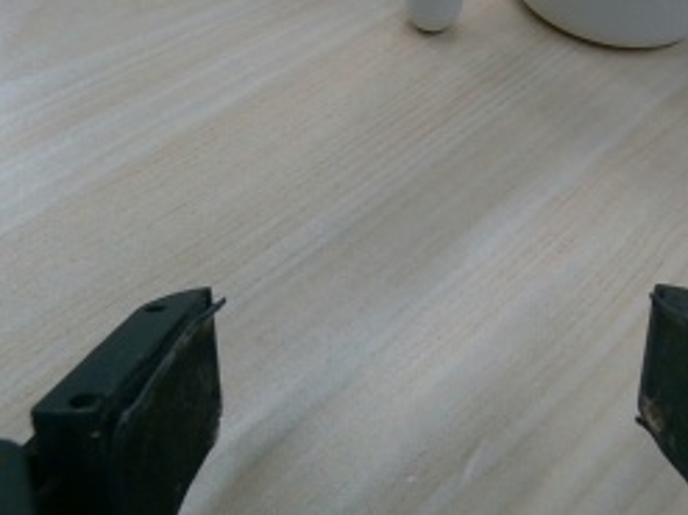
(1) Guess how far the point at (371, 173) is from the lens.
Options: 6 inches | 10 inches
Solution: 6 inches
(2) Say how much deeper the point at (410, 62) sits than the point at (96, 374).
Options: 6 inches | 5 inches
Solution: 5 inches
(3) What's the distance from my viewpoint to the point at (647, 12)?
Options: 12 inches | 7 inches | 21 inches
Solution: 7 inches
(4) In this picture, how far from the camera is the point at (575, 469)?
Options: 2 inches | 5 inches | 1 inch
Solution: 5 inches
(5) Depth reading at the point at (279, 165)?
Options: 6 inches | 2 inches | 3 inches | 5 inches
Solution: 6 inches
